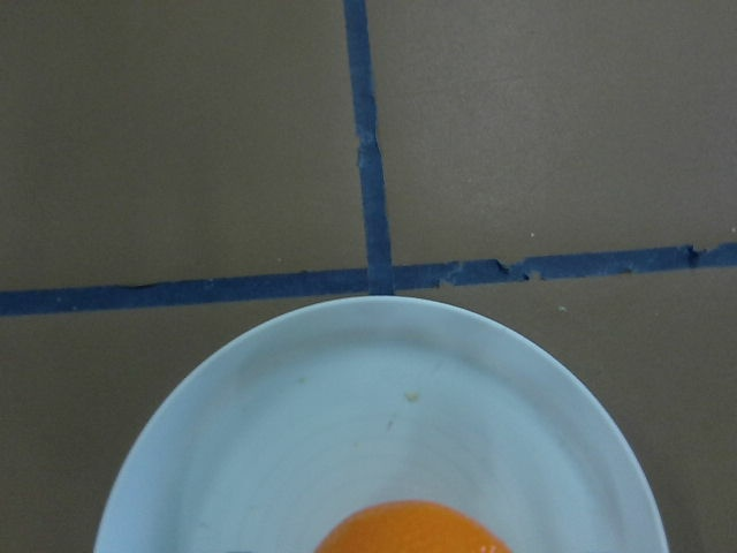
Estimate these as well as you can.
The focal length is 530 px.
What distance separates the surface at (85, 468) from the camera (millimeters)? 199 millimeters
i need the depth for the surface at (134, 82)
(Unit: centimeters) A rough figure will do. 23 centimeters
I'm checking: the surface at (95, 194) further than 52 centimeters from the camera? no
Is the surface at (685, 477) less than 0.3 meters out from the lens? yes
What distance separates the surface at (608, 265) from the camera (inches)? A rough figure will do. 8 inches
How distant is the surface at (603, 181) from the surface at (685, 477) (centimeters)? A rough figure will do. 12 centimeters
